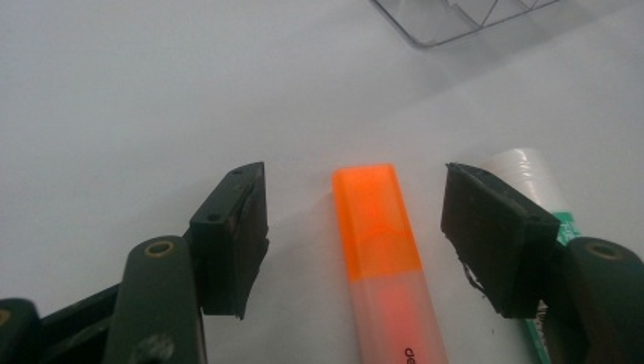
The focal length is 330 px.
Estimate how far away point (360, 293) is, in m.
0.103
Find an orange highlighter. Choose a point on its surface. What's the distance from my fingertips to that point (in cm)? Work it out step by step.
Where the fingertips would meet: at (351, 187), depth ~ 11.2 cm
Orange highlighter: at (398, 332), depth ~ 9.6 cm
Forward = object depth - fingertip depth = 9.6 - 11.2 = -1.6 cm
Right of the fingertips ~ 1.3 cm
Down from the fingertips ~ 4.2 cm
Distance = sqrt(forward**2 + right**2 + down**2) = sqrt((-1.6)**2 + 1.3**2 + 4.2**2) = 4.7 cm
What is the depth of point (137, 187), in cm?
12.6
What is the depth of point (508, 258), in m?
0.072
